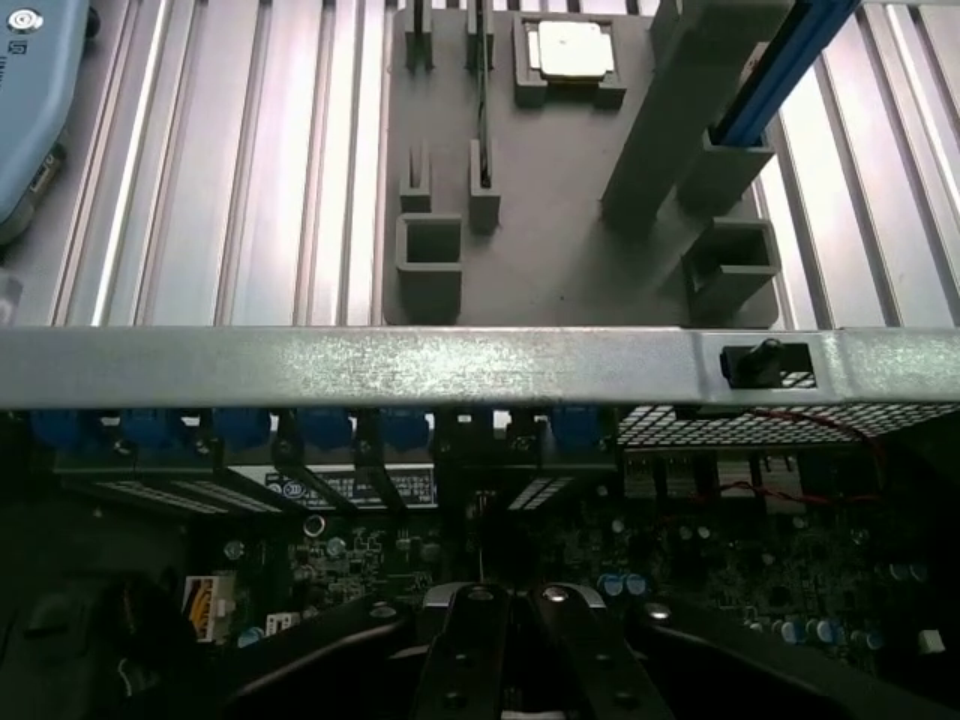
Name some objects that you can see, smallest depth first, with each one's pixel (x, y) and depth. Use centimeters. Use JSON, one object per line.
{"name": "blue plastic stick", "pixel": [797, 48], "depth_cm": 24.9}
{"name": "silver CPU chip", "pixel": [560, 50], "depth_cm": 34.5}

